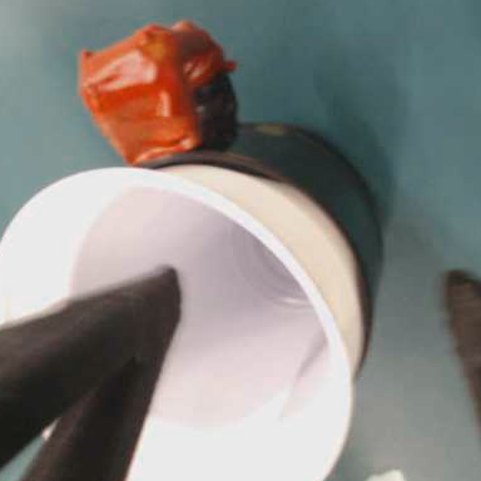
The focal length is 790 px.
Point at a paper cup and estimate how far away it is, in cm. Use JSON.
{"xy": [249, 418], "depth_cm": 19.5}
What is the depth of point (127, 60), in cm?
15.6
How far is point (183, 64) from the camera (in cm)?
16.2
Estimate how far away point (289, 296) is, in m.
0.227
